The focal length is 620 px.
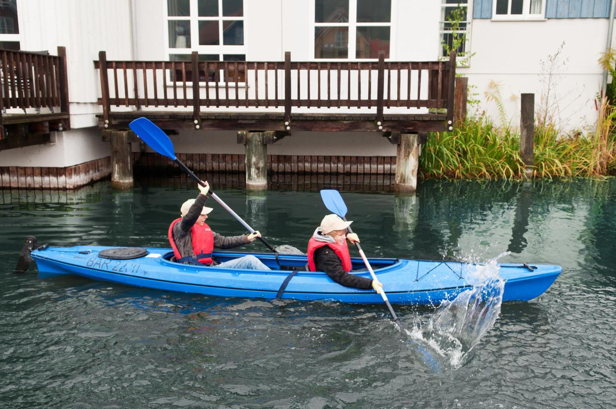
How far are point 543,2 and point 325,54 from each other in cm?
631

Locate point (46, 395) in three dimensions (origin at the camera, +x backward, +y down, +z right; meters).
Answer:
(-4.71, 1.44, -1.98)

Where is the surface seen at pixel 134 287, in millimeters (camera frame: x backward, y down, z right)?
(-6977, 924, -1935)

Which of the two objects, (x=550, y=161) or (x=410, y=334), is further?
(x=550, y=161)

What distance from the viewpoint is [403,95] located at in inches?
472

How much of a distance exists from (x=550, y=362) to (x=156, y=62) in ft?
28.0

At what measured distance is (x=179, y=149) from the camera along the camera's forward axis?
44.9 ft

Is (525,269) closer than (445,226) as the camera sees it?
Yes

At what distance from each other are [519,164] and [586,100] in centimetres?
320

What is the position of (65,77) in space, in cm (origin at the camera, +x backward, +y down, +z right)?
(-1082, -220, -421)

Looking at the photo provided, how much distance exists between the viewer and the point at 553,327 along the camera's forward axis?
5.91m

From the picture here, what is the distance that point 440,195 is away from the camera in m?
11.9

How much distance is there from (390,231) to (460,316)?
3.29m

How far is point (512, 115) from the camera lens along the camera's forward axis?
15.3 m

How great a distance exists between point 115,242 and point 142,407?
14.1ft

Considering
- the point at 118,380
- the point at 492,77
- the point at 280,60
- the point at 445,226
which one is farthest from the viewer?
the point at 492,77

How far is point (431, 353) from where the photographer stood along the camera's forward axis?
18.0 feet

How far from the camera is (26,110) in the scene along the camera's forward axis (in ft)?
34.6

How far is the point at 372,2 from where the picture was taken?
11984mm

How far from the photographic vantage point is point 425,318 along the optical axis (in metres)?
6.16

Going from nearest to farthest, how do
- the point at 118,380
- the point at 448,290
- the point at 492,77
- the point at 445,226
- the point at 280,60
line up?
1. the point at 118,380
2. the point at 448,290
3. the point at 445,226
4. the point at 280,60
5. the point at 492,77

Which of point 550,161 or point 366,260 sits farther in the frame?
point 550,161

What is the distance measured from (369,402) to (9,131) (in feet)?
26.0
